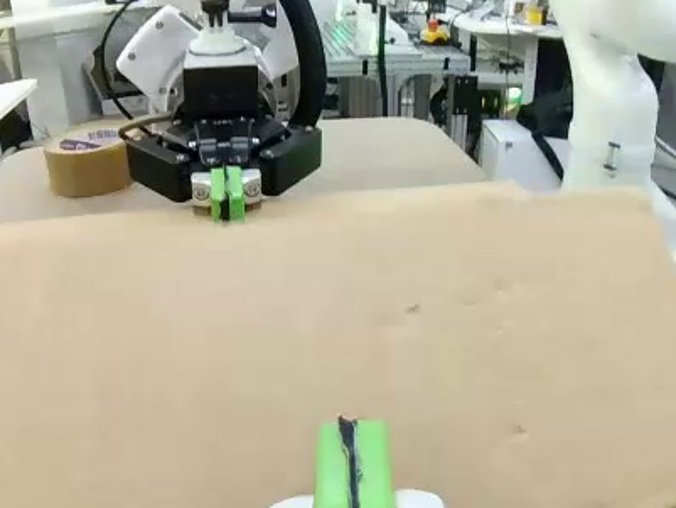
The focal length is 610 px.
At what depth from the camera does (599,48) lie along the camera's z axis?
65.6 cm

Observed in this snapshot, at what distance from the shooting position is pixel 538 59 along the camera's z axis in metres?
2.429

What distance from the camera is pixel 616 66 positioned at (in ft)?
2.131

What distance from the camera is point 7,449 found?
161 mm

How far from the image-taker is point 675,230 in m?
0.752

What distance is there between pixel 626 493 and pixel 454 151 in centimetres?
61.6

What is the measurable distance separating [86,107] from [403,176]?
11.391 ft

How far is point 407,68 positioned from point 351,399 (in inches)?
81.98

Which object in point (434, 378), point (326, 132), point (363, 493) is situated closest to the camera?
point (363, 493)

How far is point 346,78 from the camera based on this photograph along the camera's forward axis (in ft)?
7.843

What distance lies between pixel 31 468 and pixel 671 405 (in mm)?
207

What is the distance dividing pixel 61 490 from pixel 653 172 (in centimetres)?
368.5

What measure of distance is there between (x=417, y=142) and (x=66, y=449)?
65.7 centimetres

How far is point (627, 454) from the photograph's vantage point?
0.168 metres

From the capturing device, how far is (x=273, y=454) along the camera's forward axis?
167mm

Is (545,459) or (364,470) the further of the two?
(545,459)

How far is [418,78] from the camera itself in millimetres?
2437

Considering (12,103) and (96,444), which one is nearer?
(96,444)

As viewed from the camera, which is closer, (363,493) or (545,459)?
(363,493)

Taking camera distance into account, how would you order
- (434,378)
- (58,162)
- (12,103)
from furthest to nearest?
(12,103)
(58,162)
(434,378)

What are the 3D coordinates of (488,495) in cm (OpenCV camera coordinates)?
(4.3, 6.8, 16.0)

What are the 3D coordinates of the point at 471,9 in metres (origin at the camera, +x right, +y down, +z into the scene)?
(0.538, -0.996, 2.300)

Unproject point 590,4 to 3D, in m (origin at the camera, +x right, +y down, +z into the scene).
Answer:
(0.293, -0.294, 0.628)
